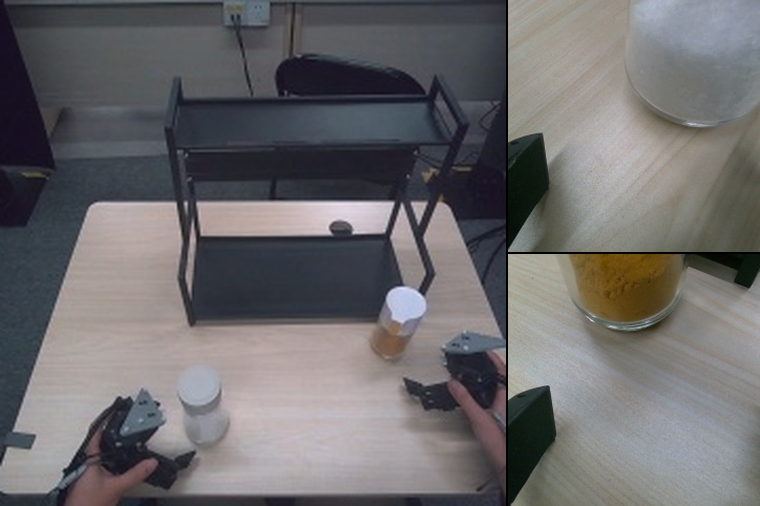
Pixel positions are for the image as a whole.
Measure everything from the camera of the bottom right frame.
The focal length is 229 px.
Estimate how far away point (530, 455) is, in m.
0.08
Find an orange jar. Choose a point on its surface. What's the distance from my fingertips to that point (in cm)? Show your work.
Where the fingertips would meet: at (662, 393), depth ≈ 11.2 cm
Orange jar: at (627, 285), depth ≈ 12.7 cm
Forward = object depth − fingertip depth = 12.7 − 11.2 = 1.5 cm
Right of the fingertips ≈ -1.8 cm
Down from the fingertips ≈ -5.9 cm
Straight-line distance = √(forward² + right² + down²) = √(1.5² + (-1.8)² + (-5.9)²) = 6.3 cm
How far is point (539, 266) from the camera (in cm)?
19.8
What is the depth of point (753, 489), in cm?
12.0
